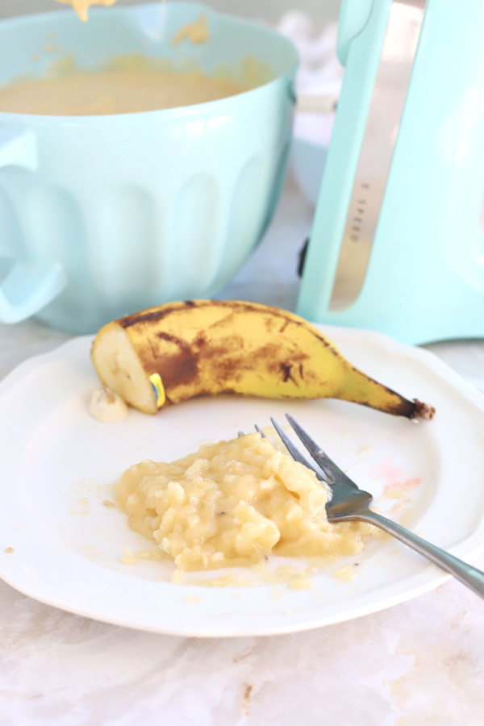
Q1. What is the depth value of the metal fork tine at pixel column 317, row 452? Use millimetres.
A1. ~400 millimeters

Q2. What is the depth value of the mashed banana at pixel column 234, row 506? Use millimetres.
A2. ~363 millimeters

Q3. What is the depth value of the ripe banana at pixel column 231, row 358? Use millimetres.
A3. ~445 millimeters

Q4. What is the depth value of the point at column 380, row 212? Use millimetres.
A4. ~454 millimeters

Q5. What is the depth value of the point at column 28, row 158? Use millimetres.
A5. ~420 millimeters

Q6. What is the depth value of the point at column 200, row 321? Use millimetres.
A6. ~442 millimeters

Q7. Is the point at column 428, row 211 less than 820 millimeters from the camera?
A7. Yes

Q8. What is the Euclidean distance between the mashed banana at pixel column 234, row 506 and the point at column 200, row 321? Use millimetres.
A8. ~105 millimeters

